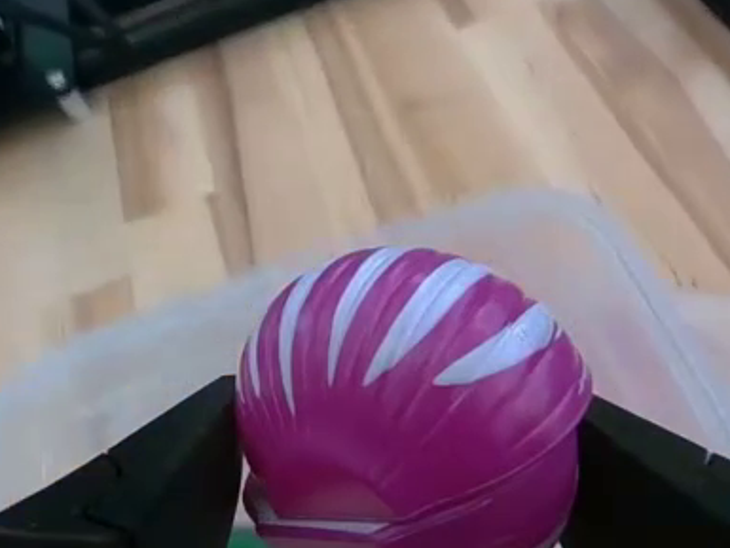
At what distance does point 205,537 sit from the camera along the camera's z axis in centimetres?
7.9

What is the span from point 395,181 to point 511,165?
0.05 meters

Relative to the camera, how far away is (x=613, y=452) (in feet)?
0.26

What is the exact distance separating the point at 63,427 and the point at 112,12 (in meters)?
0.25

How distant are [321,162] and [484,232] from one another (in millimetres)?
85

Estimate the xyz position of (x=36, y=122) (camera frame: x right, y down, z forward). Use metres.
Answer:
(-0.183, -0.085, 0.338)

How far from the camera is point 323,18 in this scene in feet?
1.11

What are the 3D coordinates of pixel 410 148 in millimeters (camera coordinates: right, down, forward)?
(20, -57, 284)

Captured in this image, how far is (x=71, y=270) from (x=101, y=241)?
0.02m

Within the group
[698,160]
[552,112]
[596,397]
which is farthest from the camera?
[552,112]

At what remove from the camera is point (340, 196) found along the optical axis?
0.28 metres

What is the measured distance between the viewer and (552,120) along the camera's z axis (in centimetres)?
27.8

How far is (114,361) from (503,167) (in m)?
0.18

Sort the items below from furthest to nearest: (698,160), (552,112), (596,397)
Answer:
(552,112) → (698,160) → (596,397)

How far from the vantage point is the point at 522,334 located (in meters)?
0.09

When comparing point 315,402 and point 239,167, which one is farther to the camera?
point 239,167

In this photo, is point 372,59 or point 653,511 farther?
point 372,59

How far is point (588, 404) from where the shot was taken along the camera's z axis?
0.09 meters

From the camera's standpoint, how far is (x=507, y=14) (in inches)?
12.45

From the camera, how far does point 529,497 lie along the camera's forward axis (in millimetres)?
80

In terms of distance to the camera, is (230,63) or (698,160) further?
(230,63)

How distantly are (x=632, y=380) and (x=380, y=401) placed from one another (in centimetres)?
16.2

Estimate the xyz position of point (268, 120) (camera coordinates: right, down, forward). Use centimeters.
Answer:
(-4.8, -7.6, 30.8)
